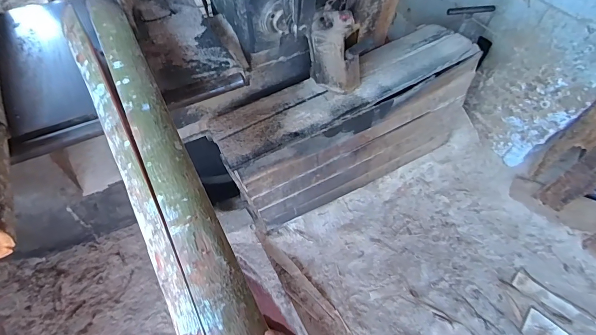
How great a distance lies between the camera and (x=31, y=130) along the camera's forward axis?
92.1 centimetres

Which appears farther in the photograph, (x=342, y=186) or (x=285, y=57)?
(x=342, y=186)

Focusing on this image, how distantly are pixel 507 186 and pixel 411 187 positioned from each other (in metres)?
0.453

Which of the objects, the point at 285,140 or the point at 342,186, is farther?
the point at 342,186

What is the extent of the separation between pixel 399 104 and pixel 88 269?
1.486 metres

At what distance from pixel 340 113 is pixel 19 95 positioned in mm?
1031

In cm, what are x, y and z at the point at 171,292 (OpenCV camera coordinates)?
(-22.1, 21.8, 58.5)

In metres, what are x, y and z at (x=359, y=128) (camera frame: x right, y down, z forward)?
(0.242, -0.154, 1.354)

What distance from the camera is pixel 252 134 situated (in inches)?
48.87

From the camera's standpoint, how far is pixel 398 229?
1823 mm

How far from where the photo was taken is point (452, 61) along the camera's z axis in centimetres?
136.7

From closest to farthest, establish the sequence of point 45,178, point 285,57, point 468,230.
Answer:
point 45,178 → point 285,57 → point 468,230

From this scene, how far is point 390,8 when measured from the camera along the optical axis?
1.348 metres

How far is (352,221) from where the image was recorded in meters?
1.845

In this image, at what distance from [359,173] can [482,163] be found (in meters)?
0.741

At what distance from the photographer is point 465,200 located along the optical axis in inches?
71.91

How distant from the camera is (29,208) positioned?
1.158 m

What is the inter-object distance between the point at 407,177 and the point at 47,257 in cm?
179.5

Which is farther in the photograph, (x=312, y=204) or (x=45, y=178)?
(x=312, y=204)

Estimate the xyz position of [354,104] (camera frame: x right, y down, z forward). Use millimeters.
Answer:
(214, -237, 1287)

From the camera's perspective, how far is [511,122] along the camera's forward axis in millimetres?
1683

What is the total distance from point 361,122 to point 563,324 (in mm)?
1198

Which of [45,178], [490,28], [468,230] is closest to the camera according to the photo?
[45,178]
